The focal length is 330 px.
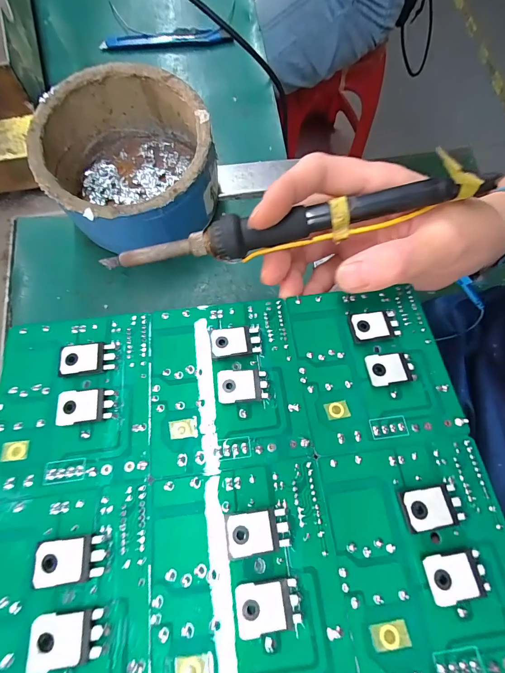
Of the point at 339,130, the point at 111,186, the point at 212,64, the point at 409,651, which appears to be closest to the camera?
the point at 409,651

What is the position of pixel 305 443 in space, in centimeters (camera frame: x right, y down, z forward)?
(2.4, 4.8, 14.8)

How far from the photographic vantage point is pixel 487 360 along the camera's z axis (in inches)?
10.37

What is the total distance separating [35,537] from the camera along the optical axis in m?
0.132

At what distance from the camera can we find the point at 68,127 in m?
0.246

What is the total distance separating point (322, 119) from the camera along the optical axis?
48.52 inches

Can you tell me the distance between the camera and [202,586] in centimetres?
12.6

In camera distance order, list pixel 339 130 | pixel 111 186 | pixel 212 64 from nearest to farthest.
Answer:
pixel 111 186
pixel 212 64
pixel 339 130

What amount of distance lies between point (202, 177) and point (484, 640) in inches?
10.68

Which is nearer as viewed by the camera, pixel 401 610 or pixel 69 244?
pixel 401 610

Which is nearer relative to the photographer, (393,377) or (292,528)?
(292,528)

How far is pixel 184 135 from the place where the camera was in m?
0.276

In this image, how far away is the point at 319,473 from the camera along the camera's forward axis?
143mm

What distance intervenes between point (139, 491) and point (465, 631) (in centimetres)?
13.5

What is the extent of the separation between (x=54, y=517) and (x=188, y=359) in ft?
0.279

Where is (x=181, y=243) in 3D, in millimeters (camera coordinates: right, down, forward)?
(-39, -51, 180)

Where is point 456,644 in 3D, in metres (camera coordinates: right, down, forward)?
(0.074, 0.112, 0.119)

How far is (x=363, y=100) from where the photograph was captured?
3.048 feet

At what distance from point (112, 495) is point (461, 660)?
144 millimetres

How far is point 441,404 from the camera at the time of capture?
15.5 centimetres

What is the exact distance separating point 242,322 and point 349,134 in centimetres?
135.5

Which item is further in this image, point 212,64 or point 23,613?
point 212,64

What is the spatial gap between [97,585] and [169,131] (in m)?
0.312
